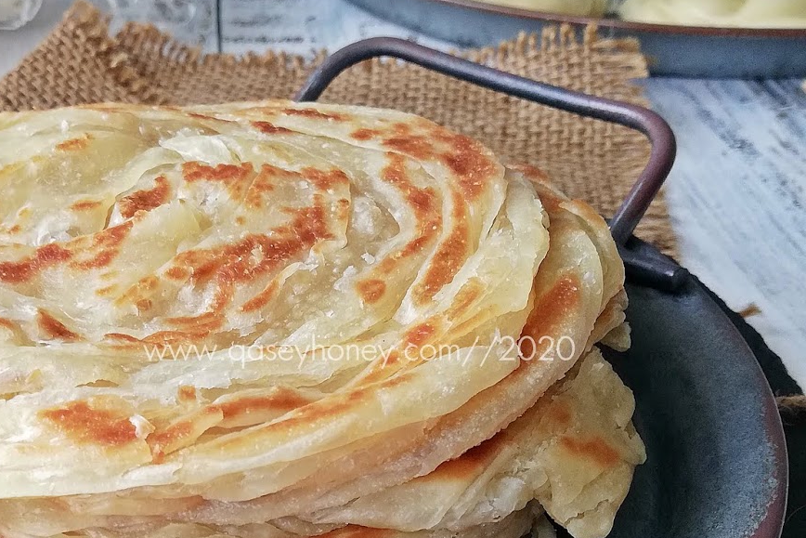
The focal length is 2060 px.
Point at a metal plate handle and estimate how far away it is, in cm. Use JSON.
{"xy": [557, 99], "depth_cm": 51.3}
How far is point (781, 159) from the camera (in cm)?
66.6
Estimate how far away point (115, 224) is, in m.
0.457
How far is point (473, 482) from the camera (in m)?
0.421
